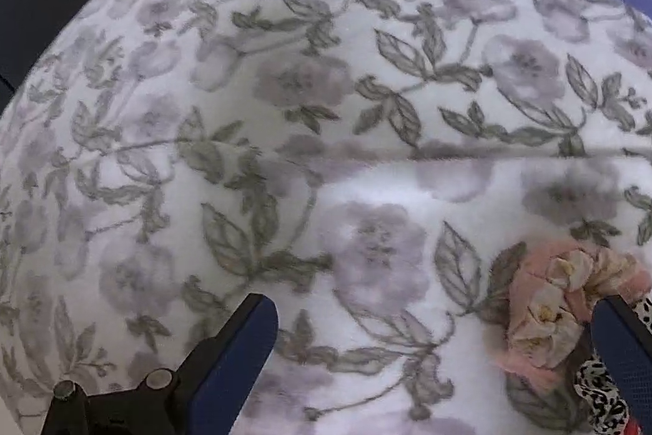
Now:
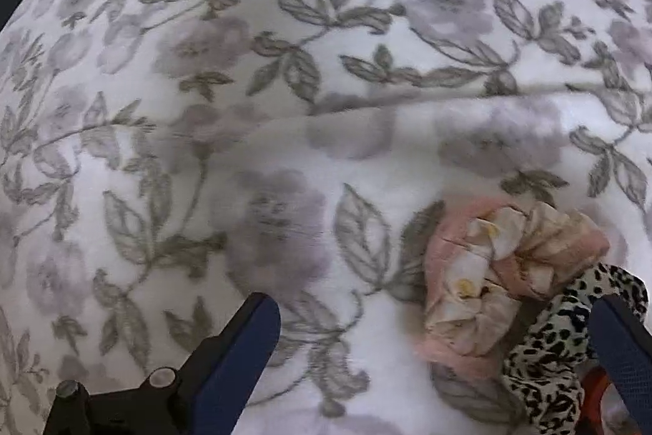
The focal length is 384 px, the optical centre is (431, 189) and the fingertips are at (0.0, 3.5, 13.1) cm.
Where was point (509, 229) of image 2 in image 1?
[582, 267]
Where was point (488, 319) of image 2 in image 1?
[559, 339]
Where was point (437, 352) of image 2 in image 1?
[517, 365]
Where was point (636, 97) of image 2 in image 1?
out of view
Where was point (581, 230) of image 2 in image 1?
[634, 271]
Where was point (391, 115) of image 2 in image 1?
[487, 167]
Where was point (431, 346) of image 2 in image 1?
[512, 359]
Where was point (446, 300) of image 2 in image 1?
[530, 321]
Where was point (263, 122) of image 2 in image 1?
[373, 161]
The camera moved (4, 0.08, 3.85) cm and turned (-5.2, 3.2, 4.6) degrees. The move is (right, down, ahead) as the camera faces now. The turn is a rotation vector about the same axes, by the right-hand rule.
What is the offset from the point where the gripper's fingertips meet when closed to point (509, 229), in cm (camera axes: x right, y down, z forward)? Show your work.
In image 1: (582, 267)
Lens distortion: too large to triangulate
Estimated depth ≈ 16.6 cm
Right of the camera = (x − centre x) × depth ÷ focal length = (509 − 431) × 16.6 ÷ 384 = 3.4 cm
Down from the camera = (y − centre y) × depth ÷ focal length = (229 − 189) × 16.6 ÷ 384 = 1.7 cm
Offset = (right, down, depth) − fingertips = (3.4, 1.7, 16.6) − (0.0, 3.5, 13.1) = (3.4, -1.8, 3.5) cm
Between the fingers? no
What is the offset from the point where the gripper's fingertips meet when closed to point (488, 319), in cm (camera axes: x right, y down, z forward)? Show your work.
In image 1: (559, 339)
Lens distortion: too large to triangulate
Estimated depth ≈ 16.4 cm
Right of the camera ≈ 2.5 cm
Down from the camera ≈ 5.8 cm
Offset = (right, down, depth) − fingertips = (2.5, 5.8, 16.4) − (0.0, 3.5, 13.1) = (2.5, 2.3, 3.3) cm
Between the fingers? no
